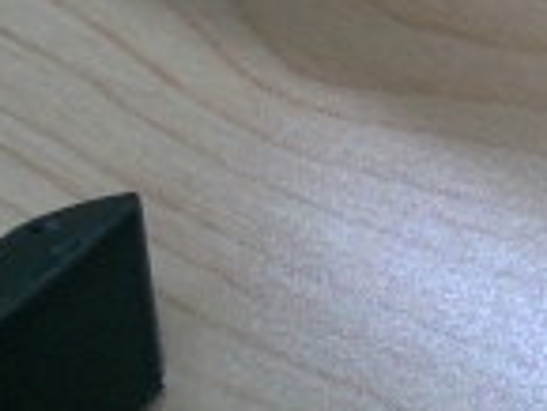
For this image, determine the depth of point [405, 371]. No need to be exact.
Approximately 10 cm.

Camera-to-point [171, 386] range? No need to be exact.
Approximately 10 cm.

Is point [507, 371] more than 20 cm from where the picture was taken?
No.

How far away does point [39, 96] sit from the point where this was shot? No need to be exact.
Approximately 13 cm.

Would you say point [130, 54] sits under 5 cm away from the camera?
No.

Distance from camera to point [262, 409]: does it exceed 5.6 cm?
Yes.

What is the distance between point [405, 371] and point [39, 96], measured point to point? No need to be exact.
Approximately 7 cm.

